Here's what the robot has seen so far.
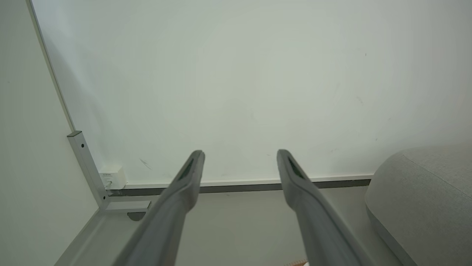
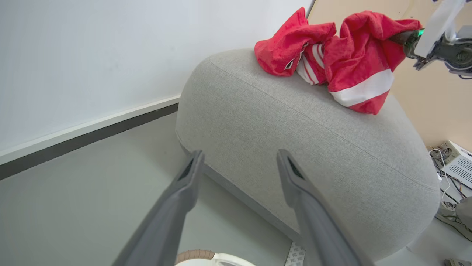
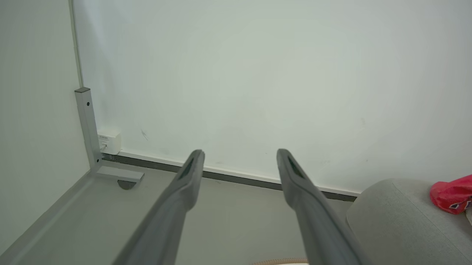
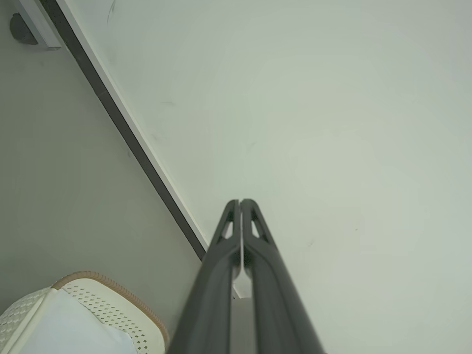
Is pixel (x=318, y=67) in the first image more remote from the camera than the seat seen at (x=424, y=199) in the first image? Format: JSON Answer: {"estimate": true}
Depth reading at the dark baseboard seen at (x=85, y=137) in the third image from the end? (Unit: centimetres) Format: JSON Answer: {"estimate_cm": 47.3}
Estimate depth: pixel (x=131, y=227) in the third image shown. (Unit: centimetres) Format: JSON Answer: {"estimate_cm": 58.6}
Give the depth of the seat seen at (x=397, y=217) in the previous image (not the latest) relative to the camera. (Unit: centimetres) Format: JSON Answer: {"estimate_cm": 50.0}
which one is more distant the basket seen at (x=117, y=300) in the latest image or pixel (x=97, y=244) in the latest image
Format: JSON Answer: {"estimate": "pixel (x=97, y=244) in the latest image"}
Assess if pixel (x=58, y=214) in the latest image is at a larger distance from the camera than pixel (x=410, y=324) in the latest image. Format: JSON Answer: {"estimate": false}
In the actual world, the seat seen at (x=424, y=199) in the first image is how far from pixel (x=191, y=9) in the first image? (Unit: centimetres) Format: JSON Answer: {"estimate_cm": 84.3}
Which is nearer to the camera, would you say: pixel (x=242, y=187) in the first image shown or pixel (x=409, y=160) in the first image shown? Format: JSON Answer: {"estimate": "pixel (x=409, y=160) in the first image shown"}
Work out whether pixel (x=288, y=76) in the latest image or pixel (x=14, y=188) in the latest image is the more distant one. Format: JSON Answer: {"estimate": "pixel (x=288, y=76) in the latest image"}
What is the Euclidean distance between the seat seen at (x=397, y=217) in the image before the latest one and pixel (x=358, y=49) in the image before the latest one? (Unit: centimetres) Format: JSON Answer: {"estimate_cm": 55.0}
